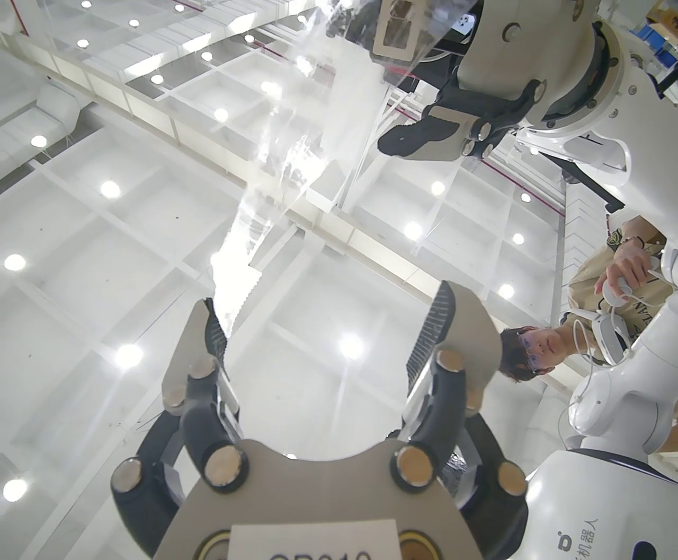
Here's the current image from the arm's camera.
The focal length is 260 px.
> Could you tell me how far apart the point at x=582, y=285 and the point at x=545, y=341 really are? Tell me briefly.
Just about 23.5 centimeters.
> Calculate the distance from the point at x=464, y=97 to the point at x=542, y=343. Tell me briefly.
They're about 91.5 centimeters apart.
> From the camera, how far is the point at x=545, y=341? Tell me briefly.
Its depth is about 76.6 centimeters.
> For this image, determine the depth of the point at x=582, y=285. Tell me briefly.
Approximately 78.2 centimeters.
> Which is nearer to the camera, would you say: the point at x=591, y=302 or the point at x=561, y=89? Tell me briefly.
I'd say the point at x=561, y=89.
